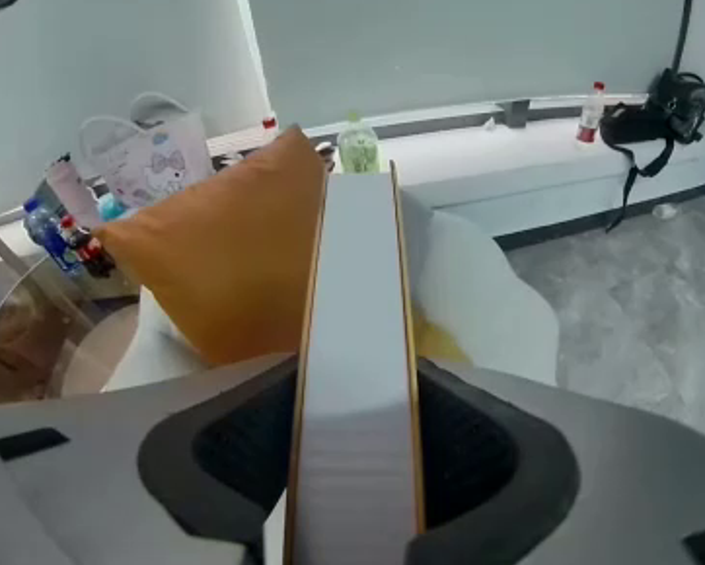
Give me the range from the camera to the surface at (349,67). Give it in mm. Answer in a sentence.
From the viewpoint of this photo, the surface at (349,67) is 643 millimeters away.
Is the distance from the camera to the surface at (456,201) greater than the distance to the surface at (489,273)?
Yes
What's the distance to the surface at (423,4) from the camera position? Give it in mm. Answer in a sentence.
Relative to the camera, the surface at (423,4) sits at a depth of 527 millimeters.
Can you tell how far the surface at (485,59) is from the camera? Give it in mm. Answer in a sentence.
In camera coordinates, the surface at (485,59) has a depth of 649 millimeters.
